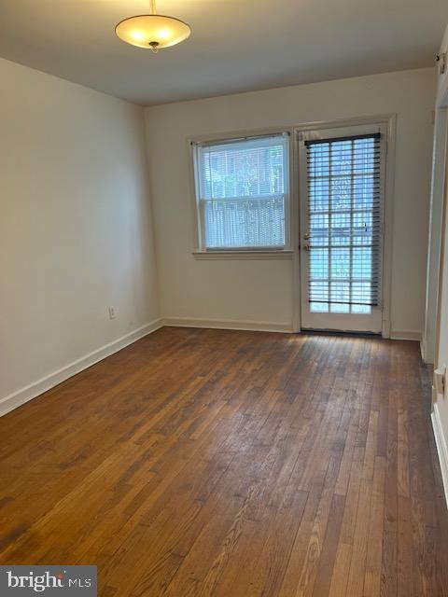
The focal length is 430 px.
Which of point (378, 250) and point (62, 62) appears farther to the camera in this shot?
point (378, 250)

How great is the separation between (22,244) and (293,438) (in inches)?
94.2

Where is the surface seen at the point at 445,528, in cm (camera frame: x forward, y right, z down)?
(180, 93, 96)

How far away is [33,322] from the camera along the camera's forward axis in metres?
3.35

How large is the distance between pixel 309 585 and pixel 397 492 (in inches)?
28.0

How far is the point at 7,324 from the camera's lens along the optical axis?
10.2 feet

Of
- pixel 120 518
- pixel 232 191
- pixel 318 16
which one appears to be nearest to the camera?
pixel 120 518

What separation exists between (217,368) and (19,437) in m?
1.63

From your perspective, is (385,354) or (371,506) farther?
(385,354)

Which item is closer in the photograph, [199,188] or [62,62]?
[62,62]

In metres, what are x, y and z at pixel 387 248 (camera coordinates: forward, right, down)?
(4.19, 1.60, -0.49)

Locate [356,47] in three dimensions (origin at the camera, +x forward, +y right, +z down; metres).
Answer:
(3.20, 0.98, -1.87)

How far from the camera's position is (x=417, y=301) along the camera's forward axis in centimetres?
419

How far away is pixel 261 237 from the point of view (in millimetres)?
4641

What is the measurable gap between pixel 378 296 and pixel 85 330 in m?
2.87

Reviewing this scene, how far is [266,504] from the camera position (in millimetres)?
2004

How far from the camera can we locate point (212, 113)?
455 centimetres

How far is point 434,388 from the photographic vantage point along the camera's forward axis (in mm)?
2746

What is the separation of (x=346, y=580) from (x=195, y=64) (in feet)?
11.5

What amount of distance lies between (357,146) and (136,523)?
370 cm

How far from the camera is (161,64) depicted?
3.39m

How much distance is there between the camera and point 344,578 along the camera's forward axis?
1581 millimetres

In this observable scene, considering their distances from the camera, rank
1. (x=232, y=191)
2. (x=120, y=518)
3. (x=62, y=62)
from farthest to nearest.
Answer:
(x=232, y=191) > (x=62, y=62) > (x=120, y=518)
